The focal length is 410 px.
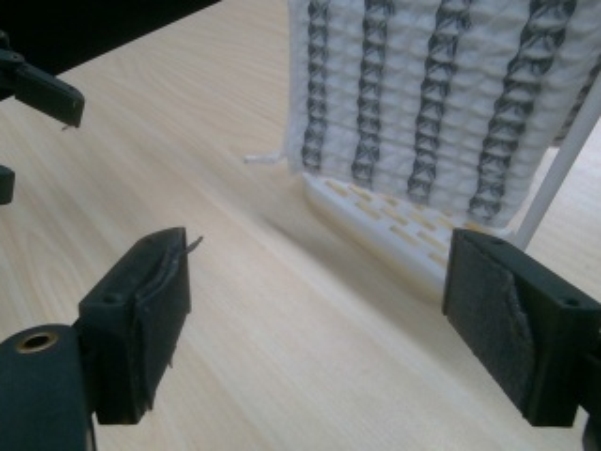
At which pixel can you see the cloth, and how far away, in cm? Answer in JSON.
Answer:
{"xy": [434, 93], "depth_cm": 19.2}

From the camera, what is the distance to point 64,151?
38.1 centimetres

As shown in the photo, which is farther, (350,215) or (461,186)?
(350,215)

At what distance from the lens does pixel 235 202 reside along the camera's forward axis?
1.057 feet

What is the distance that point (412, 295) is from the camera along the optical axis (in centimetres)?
25.9

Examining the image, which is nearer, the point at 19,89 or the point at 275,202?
the point at 19,89

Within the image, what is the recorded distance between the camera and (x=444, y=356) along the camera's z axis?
0.234 metres

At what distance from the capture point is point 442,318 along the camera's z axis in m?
0.249

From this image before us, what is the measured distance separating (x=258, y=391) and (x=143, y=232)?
15.6 centimetres

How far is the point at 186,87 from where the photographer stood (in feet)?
1.436

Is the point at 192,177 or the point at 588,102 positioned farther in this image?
the point at 192,177

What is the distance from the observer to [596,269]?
0.261 metres

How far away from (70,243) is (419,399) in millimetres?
268

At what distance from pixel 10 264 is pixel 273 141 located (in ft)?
0.762

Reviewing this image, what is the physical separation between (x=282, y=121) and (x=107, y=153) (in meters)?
0.167

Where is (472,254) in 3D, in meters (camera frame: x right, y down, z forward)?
(0.037, 0.006, 0.090)

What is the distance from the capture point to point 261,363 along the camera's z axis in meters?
0.234

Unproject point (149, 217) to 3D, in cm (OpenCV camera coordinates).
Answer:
(-12.0, -0.7, 31.7)
